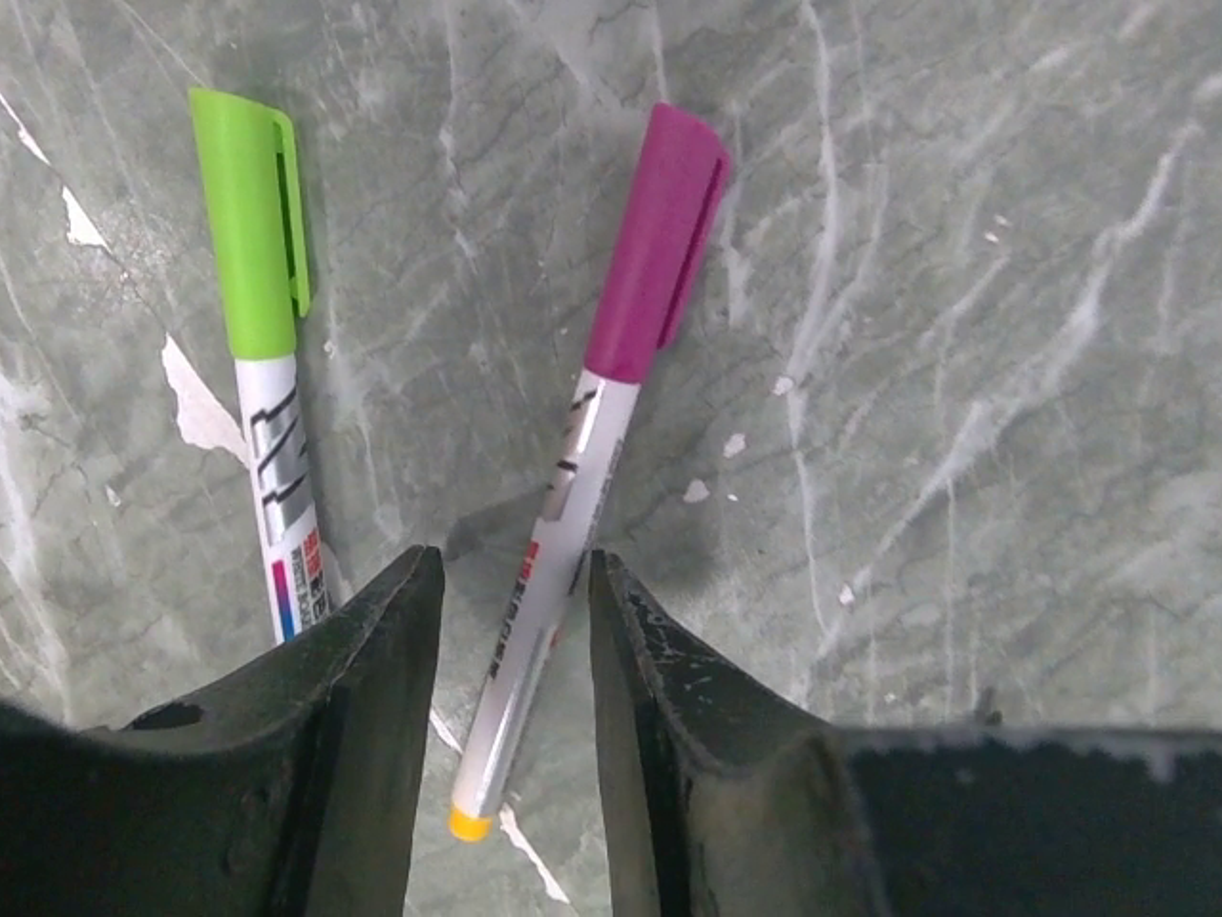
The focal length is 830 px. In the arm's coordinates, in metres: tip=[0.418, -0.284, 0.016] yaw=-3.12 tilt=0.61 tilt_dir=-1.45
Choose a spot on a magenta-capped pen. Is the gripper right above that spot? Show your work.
Magenta-capped pen: at (587, 438)
Going straight down, the gripper lands at: (517, 560)
Offset right in the image: about 0.013 m
Offset up in the image: about 0.024 m
Image right, in the arm's axes = (cos(yaw), sin(yaw)) = (cos(-3.12), sin(-3.12)) = (-1.000, -0.022)
Image up, in the arm's axes = (-sin(yaw), cos(yaw)) = (0.022, -1.000)
Move = offset right * image right + offset up * image up = 0.013 * (-1.000, -0.022) + 0.024 * (0.022, -1.000) = (-0.012, -0.024) m
Goal = tip + move = (0.418, -0.284) + (-0.012, -0.024) = (0.406, -0.308) m
Length of the move = sqrt((-0.012)^2 + (-0.024)^2) = 0.027 m
Lined up (within 0.02 m)? 0.027 >= 0.02, so no
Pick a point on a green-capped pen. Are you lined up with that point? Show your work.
Green-capped pen: at (260, 344)
Going straight down, the gripper lands at: (517, 560)
Offset right in the image: about -0.042 m
Offset up in the image: about 0.039 m
Image right, in the arm's axes = (cos(yaw), sin(yaw)) = (cos(-3.12), sin(-3.12)) = (-1.000, -0.022)
Image up, in the arm's axes = (-sin(yaw), cos(yaw)) = (0.022, -1.000)
Move = offset right * image right + offset up * image up = -0.042 * (-1.000, -0.022) + 0.039 * (0.022, -1.000) = (0.043, -0.038) m
Goal = tip + move = (0.418, -0.284) + (0.043, -0.038) = (0.461, -0.322) m
Length of the move = sqrt(0.043^2 + (-0.038)^2) = 0.057 m
Lined up (within 0.02 m)? 0.057 >= 0.02, so no
